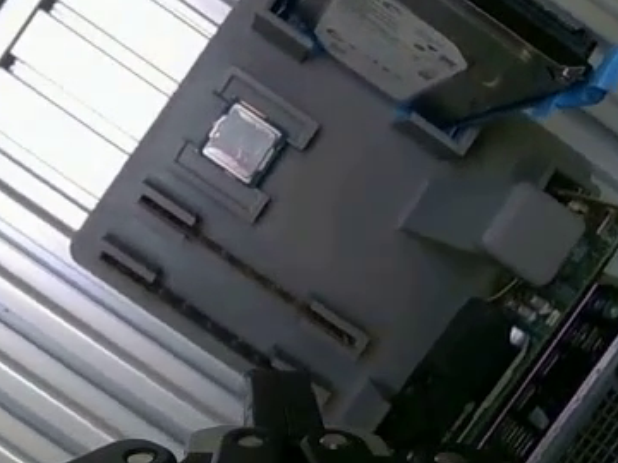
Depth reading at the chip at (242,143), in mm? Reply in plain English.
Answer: About 354 millimetres.
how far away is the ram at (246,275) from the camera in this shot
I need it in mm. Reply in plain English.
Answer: The ram at (246,275) sits about 370 millimetres away.
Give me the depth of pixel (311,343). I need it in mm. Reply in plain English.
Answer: Looks like 378 millimetres.
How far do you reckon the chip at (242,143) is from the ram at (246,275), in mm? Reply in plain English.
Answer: Somewhere around 72 millimetres.
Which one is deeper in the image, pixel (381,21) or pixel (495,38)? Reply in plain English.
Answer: That would be pixel (381,21).
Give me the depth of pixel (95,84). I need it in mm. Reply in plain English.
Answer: Its depth is about 360 millimetres.
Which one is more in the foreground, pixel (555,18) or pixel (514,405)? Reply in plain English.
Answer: Pixel (555,18) sits closer.
